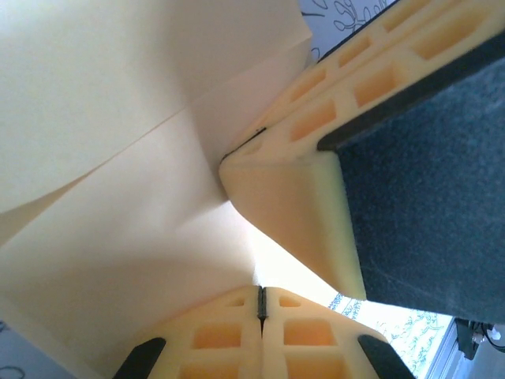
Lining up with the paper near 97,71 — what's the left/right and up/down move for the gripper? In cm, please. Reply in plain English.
Before approaching the paper near 97,71, the arm must first move 3.2 centimetres to the left and 6.7 centimetres up.
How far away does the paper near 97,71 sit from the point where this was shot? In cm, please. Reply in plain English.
Looking through the camera, the paper near 97,71 is about 5.8 centimetres away.
